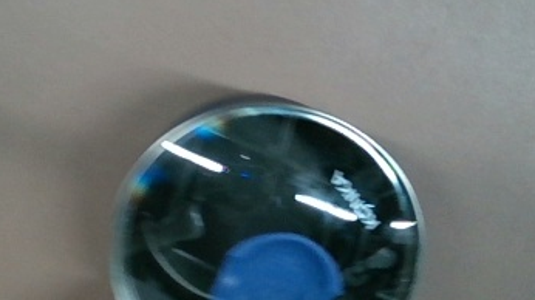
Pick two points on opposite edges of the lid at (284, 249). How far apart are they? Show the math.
True span: about 16.7 cm
Edge pixels: (117, 220), (415, 273)
Span in the image = sqrt((415 - 117)^2 + (273 - 220)^2) = 303 px
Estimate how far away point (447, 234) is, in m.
0.42
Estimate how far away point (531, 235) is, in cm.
41.7
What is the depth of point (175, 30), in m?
0.39
